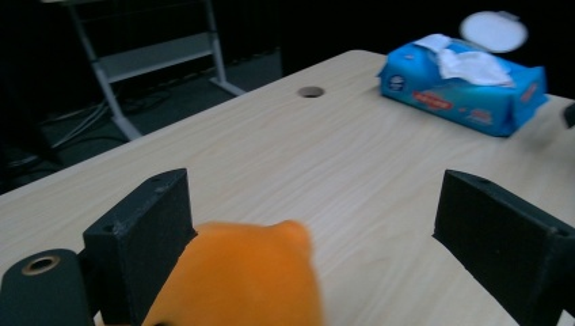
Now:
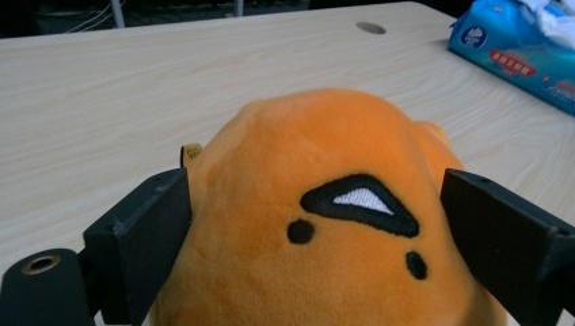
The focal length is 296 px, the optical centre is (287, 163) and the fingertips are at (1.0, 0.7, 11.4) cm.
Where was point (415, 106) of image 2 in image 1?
[348, 165]
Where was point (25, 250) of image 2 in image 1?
out of view
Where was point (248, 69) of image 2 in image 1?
[199, 169]
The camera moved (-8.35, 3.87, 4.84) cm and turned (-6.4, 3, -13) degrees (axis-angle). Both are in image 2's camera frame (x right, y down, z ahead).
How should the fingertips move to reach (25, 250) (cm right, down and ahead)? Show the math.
In image 1: out of view, so can't triangulate
Estimated depth ≈ 14.9 cm
Right of the camera ≈ -13.4 cm
Down from the camera ≈ 4.4 cm
From the fingertips = (right, down, depth) - fingertips = (-13.4, 4.4, 14.9) - (1.0, 0.7, 11.4) = (-14.4, 3.7, 3.5) cm
Between the fingers? no
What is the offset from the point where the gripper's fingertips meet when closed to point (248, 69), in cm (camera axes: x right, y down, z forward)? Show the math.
In image 1: (199, 169)
Lens distortion: small
Corrected for the turn = (199, 169) rotated by (6.4, -3, 13) degrees = (186, 114)
Disparity in x = 186 - 248 = -62 px
Pixels from centre = 186 - 287 = -101 px
Depth = (focal length · move right - pixels from centre · move ahead) / disparity = (296 · (-8.35) - (-101) · 4.84) / (-62) = (-2471.6 - (-488.84)) / (-62) = -1982.76 / (-62) = 32.0 cm
Right of the camera = (x - centre x) · depth / focal length = (248 - 287) · 32.0 / 296 = -4.2 cm
Down from the camera = (y - centre y) · depth / focal length = (69 - 163) · 32.0 / 296 = -10.2 cm
From the fingertips = (right, down, depth) - fingertips = (-4.2, -10.2, 32.0) - (1.0, 0.7, 11.4) = (-5.2, -10.9, 20.6) cm
Between the fingers? no
